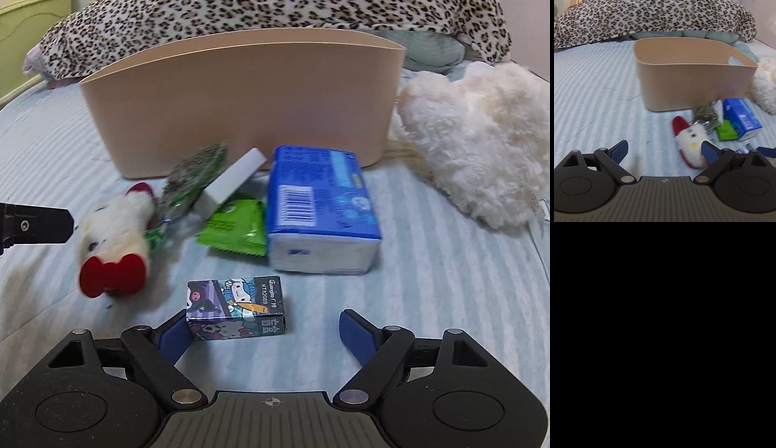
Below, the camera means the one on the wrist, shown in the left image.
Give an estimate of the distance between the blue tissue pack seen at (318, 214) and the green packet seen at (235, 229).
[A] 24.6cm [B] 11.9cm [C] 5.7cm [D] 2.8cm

C

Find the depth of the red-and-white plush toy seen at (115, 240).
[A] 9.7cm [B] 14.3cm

B

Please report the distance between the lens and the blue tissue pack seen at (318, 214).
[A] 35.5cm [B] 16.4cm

B

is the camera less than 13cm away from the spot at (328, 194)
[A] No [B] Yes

A

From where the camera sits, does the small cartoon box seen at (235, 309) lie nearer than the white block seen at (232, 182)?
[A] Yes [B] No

A

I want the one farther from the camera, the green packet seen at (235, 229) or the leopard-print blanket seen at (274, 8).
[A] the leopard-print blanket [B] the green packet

A

